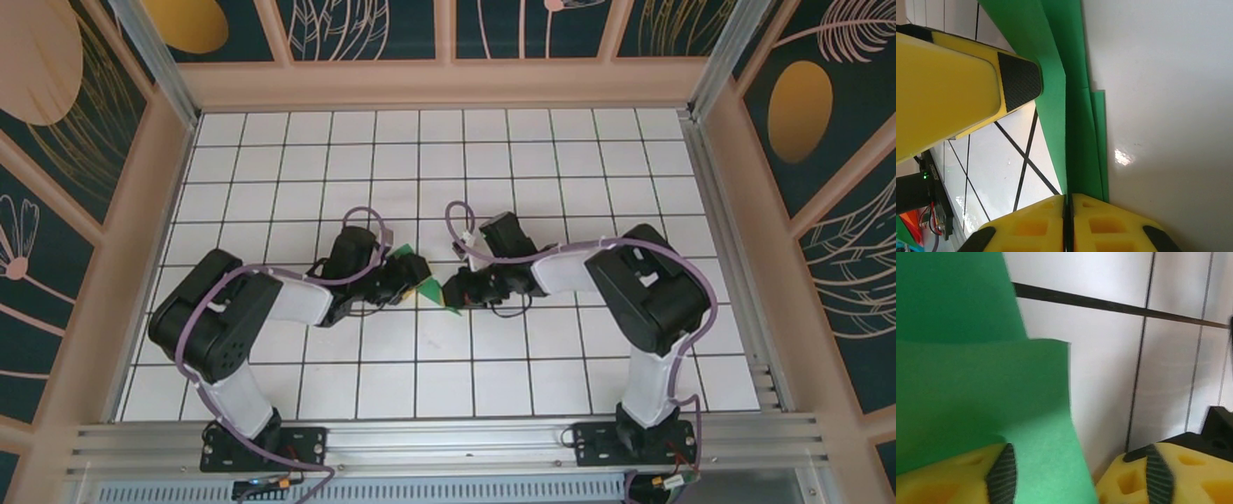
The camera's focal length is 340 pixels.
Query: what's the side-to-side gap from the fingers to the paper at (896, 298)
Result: 3.7 cm left
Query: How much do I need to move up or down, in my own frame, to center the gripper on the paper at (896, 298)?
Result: 4.9 cm up
